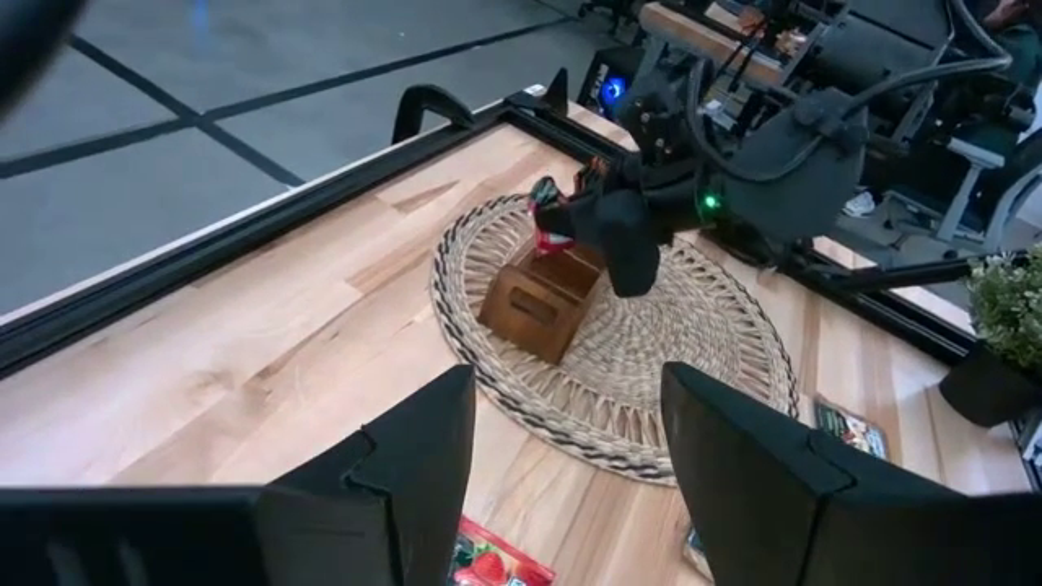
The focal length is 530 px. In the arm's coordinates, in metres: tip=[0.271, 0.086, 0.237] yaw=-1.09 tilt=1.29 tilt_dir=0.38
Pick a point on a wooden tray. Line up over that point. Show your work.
Wooden tray: pixel (542, 305)
Spot straight below the gripper: below the picture
Gap right in the picture ≈ 0.063 m
Gap up in the picture ≈ 0.263 m
Picture right, in the arm's axes = (cos(yaw), sin(yaw)) = (cos(-1.09), sin(-1.09)) = (0.462, -0.887)
Picture up, in the arm's axes = (-sin(yaw), cos(yaw)) = (0.887, 0.462)
Move = gap right × picture right + gap up × picture up = 0.063 × (0.462, -0.887) + 0.263 × (0.887, 0.462) = (0.262, 0.066) m
Goal = tip + move = (0.271, 0.086) + (0.262, 0.066) = (0.533, 0.152) m
Distance to move = √(0.262² + 0.066²) = 0.270 m
Lined up before moving (within 0.02 m)? 0.270 ≥ 0.02, so no
